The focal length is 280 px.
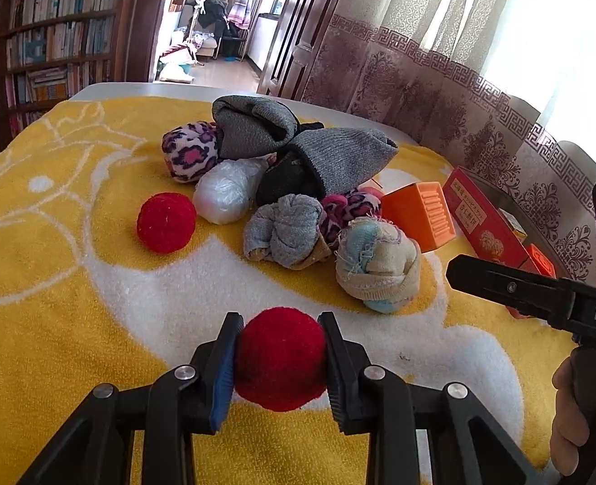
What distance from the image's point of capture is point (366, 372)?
0.078 metres

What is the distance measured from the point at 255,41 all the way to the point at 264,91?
3.014m

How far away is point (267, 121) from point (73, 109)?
12.68 inches

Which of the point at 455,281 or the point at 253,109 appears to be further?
the point at 253,109

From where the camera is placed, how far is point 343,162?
7.76 inches

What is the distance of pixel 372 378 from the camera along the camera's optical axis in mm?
75

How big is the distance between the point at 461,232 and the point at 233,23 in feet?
14.874

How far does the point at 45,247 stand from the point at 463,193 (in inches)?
18.55

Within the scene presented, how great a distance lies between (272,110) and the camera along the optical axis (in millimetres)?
191

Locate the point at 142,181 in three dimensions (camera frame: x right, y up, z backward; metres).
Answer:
(-0.133, 0.053, -0.209)

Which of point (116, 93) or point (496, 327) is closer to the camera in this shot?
point (496, 327)

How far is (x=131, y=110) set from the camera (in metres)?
0.306

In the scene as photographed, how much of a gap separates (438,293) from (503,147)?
1.667 feet

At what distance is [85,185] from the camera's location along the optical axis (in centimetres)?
18.4

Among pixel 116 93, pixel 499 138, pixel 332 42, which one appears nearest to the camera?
pixel 116 93

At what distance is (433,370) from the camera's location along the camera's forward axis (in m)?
0.162

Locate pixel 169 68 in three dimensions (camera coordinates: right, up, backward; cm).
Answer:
(-135.9, 191.1, -236.8)

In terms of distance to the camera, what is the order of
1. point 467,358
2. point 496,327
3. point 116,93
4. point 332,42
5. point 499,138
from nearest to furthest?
point 467,358
point 496,327
point 116,93
point 499,138
point 332,42

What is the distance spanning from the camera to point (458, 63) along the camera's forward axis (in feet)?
1.495

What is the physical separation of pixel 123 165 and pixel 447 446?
291 millimetres

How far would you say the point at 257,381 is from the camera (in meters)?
0.089

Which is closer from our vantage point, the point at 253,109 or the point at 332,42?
the point at 253,109

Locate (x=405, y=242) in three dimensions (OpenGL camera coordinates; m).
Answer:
(0.073, 0.000, -0.180)
